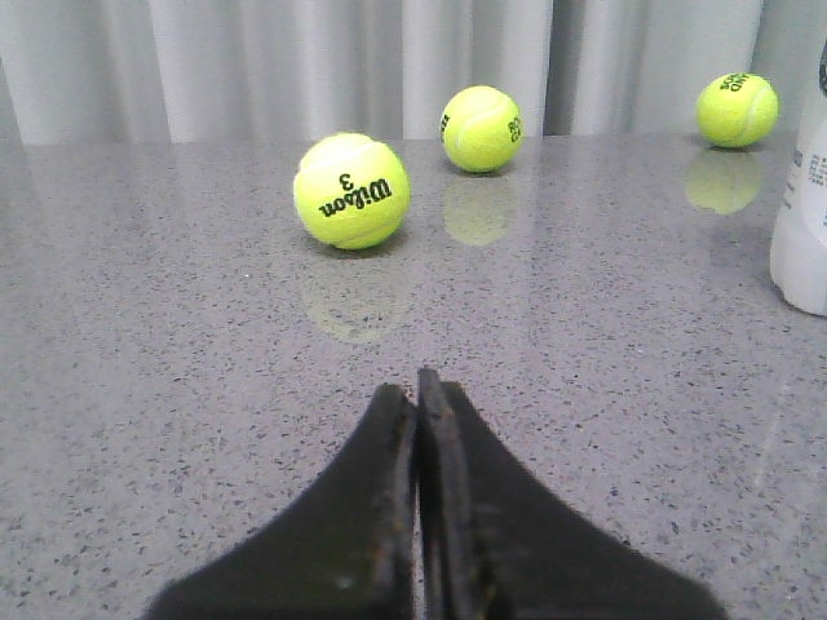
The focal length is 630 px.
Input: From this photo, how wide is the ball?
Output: 6.7 cm.
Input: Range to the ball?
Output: 34.7 cm.
